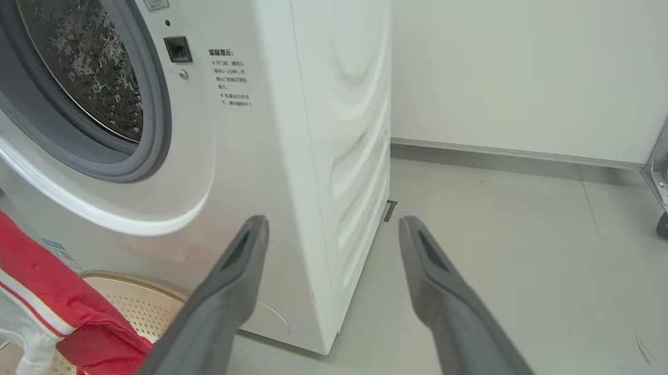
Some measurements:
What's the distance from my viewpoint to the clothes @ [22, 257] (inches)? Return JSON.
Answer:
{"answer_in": 10.0}
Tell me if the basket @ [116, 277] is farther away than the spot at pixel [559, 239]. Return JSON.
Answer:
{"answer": false}
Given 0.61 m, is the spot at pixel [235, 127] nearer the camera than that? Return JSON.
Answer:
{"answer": true}
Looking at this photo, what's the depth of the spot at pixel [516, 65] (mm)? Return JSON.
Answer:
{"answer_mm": 740}
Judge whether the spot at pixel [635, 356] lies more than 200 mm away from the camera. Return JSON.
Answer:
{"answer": true}
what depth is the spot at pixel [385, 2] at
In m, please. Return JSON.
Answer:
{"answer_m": 0.578}
